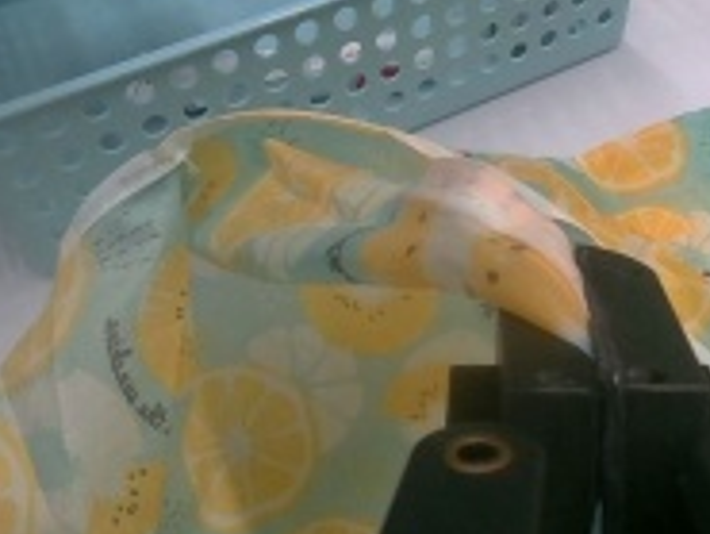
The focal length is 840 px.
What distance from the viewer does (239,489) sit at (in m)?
0.241

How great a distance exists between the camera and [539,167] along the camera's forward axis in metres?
0.330

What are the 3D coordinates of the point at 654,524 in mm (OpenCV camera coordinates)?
(28, 25, 76)

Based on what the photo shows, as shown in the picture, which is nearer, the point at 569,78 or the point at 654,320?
the point at 654,320

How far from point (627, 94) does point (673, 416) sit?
0.308m

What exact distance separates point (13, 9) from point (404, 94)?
0.234 m

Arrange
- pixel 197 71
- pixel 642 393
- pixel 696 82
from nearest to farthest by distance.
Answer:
pixel 642 393 → pixel 197 71 → pixel 696 82

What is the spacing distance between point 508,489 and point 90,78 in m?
0.249

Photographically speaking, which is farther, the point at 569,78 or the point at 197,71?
the point at 569,78

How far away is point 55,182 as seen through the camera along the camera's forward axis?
1.000ft

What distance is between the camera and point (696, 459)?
0.225ft

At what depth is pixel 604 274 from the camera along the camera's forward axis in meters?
0.104

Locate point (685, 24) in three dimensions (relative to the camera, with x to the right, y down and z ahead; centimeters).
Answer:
(15.8, -11.6, 37.9)

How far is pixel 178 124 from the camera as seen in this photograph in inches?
12.05

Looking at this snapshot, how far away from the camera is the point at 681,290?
0.280 metres

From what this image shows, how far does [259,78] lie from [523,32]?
0.370ft

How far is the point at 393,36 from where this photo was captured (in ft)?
1.037

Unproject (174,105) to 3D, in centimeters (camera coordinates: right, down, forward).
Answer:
(-6.0, -5.5, 30.0)

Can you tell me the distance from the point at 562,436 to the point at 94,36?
404 mm

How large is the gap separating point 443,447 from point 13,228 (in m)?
0.272

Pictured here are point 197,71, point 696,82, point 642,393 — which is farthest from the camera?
point 696,82

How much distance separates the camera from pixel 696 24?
37.8cm
